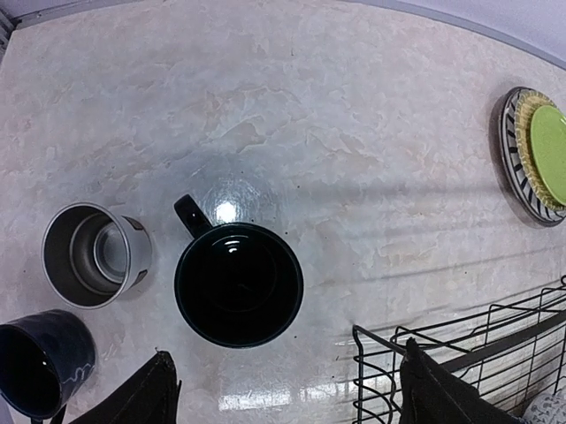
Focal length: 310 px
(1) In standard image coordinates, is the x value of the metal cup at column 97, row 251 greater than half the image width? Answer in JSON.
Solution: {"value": "no"}
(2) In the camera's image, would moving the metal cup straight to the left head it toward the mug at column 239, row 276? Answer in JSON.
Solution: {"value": "no"}
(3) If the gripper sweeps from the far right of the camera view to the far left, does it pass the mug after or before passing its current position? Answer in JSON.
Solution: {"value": "after"}
